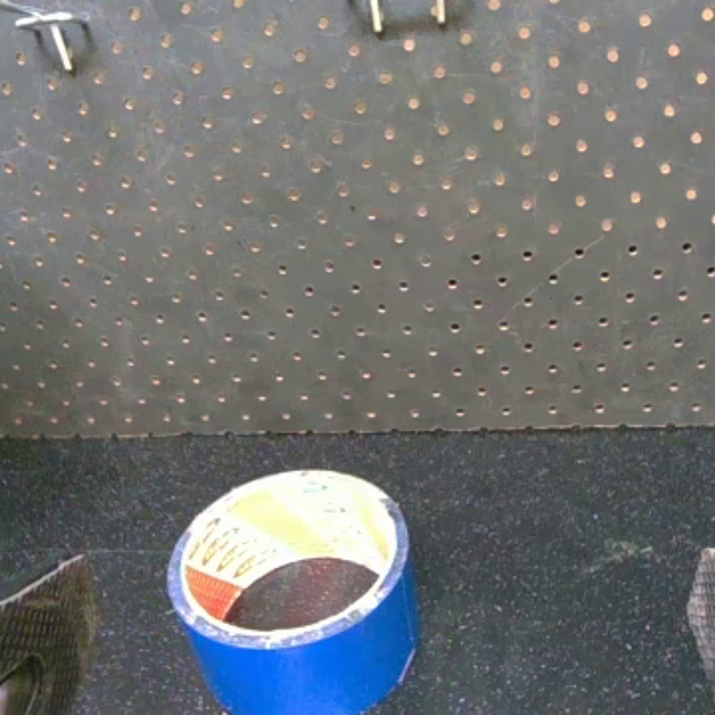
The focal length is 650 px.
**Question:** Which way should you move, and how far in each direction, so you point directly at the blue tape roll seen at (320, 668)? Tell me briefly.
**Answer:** Just 2.6 cm to the left and 12.0 cm down.

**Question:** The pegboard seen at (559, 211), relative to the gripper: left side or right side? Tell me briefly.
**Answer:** Confirmed: right.

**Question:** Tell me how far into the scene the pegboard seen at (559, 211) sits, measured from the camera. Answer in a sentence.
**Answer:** It's about 31.3 cm away.

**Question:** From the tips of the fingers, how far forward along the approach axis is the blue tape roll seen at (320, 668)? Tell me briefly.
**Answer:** Looks like 7.0 cm.

